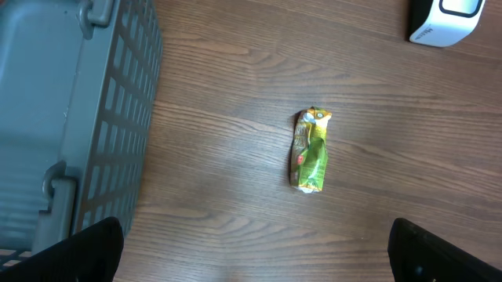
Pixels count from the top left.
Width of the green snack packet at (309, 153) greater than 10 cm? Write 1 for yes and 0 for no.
0
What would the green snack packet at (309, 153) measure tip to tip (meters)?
About 0.135 m.
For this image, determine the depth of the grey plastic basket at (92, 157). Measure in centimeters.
About 18.4 cm.
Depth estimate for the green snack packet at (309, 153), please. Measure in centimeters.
About 39.3 cm.
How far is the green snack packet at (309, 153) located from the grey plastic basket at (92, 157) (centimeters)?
About 29.2 cm.
